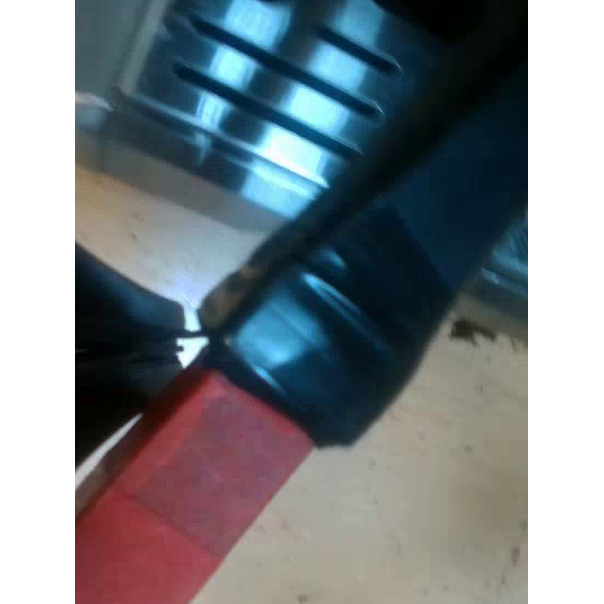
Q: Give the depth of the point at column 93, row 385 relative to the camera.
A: 8.4 cm
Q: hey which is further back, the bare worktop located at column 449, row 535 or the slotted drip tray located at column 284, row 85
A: The bare worktop
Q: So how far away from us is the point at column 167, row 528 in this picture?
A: 9.0 cm
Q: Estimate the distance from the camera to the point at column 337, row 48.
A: 22.8 cm
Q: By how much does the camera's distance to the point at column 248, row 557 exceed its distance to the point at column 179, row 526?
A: 21.2 cm
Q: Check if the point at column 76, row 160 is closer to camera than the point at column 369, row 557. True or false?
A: True
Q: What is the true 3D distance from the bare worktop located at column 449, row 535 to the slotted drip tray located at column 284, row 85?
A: 22.7 cm
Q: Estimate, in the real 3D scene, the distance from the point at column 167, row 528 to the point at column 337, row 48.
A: 18.2 cm
